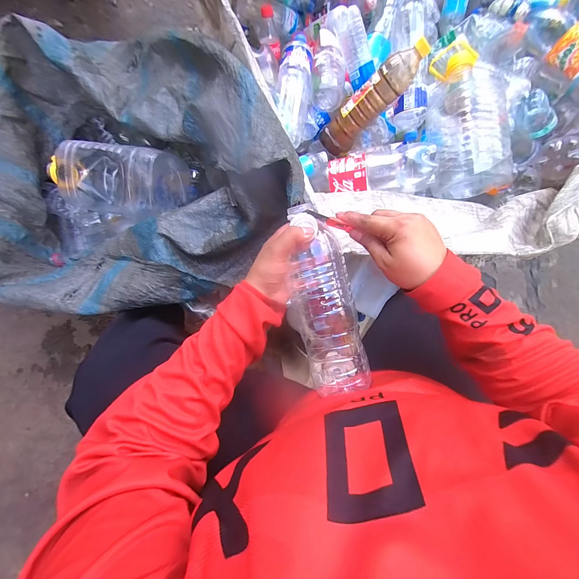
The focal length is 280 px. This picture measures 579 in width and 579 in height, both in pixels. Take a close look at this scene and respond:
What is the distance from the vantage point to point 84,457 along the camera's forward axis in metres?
0.23

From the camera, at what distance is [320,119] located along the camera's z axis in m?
0.70

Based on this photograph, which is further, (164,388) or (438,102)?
(438,102)

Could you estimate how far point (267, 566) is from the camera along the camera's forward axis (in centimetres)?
14.4

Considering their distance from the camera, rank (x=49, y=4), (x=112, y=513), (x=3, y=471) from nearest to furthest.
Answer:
(x=112, y=513)
(x=3, y=471)
(x=49, y=4)

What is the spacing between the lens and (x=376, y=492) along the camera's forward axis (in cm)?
19.3

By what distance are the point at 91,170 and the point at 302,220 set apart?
0.63 metres

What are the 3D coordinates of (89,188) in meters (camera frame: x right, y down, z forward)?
(-0.477, -0.240, 0.656)

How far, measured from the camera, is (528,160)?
2.304 feet

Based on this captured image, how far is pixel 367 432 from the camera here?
235 mm

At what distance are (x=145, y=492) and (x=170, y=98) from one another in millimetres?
642

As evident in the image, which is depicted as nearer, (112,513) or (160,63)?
(112,513)

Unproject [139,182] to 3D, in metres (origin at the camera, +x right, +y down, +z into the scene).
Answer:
(-0.323, -0.232, 0.595)

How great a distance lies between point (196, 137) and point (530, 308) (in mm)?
1264

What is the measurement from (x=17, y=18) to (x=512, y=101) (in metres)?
1.01

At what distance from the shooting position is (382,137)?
2.268 feet

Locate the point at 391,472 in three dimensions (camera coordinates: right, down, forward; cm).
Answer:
(7.5, 13.3, 20.1)

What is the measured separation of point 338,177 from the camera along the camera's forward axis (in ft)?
2.04

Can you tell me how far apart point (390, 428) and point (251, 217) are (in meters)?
0.38

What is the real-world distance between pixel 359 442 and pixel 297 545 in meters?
0.09

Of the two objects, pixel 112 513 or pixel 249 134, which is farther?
pixel 249 134

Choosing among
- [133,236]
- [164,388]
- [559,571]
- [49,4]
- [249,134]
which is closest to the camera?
[559,571]

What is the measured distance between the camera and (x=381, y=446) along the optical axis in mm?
221
